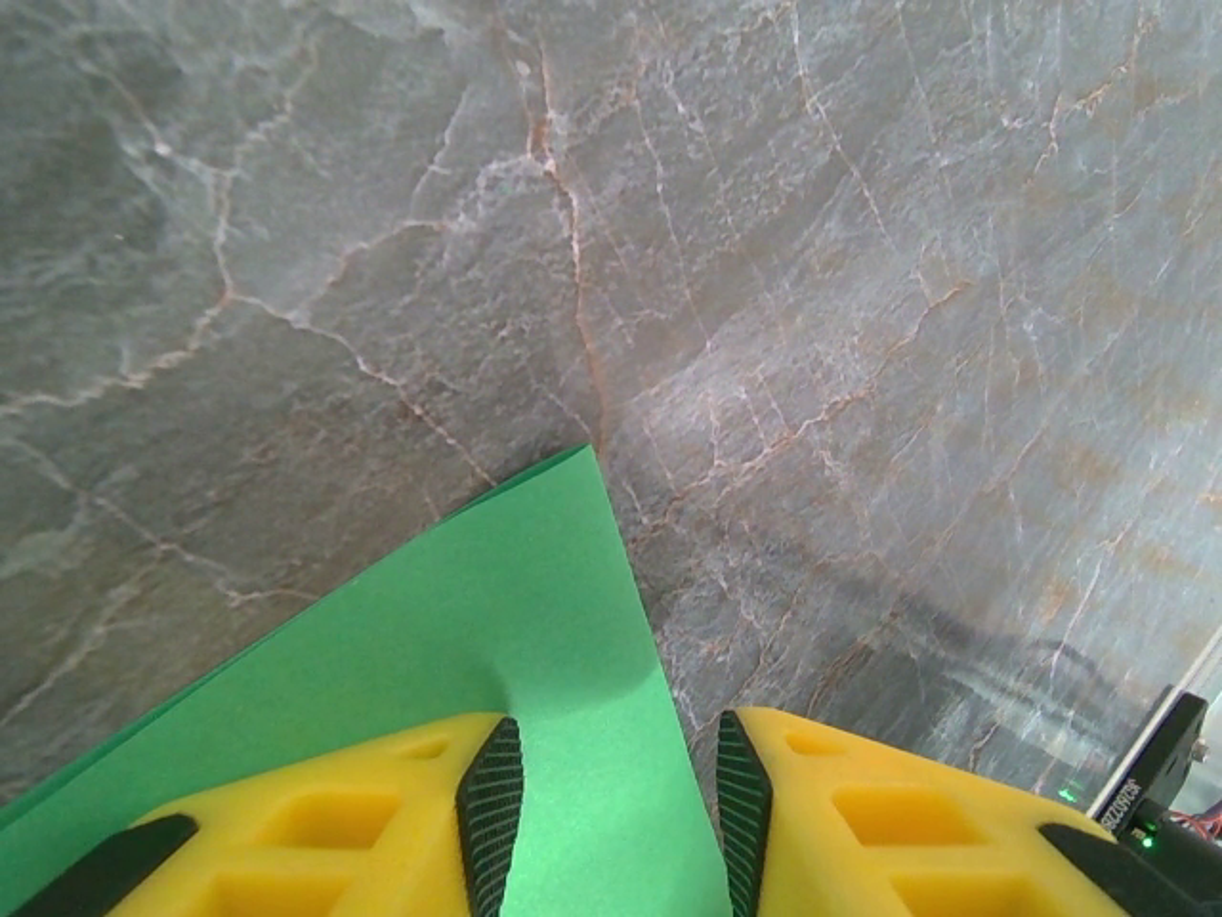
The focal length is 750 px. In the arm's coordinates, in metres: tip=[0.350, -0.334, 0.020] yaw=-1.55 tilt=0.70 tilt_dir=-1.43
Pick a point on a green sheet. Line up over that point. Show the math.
Green sheet: pixel (506, 610)
Going straight down, the gripper lands at: (578, 711)
Offset right in the image ≈ -0.010 m
Offset up in the image ≈ 0.019 m
Image right, in the arm's axes = (cos(yaw), sin(yaw)) = (cos(-1.55), sin(-1.55)) = (0.021, -1.000)
Image up, in the arm's axes = (-sin(yaw), cos(yaw)) = (1.000, 0.021)
Move = offset right × image right + offset up × image up = -0.010 × (0.021, -1.000) + 0.019 × (1.000, 0.021) = (0.019, 0.010) m
New position = tip + move = (0.350, -0.334) + (0.019, 0.010) = (0.369, -0.324) m
Length of the move = √(0.019² + 0.010²) = 0.021 m
Lined up already (within 0.02 m)? 0.021 ≥ 0.02, so no
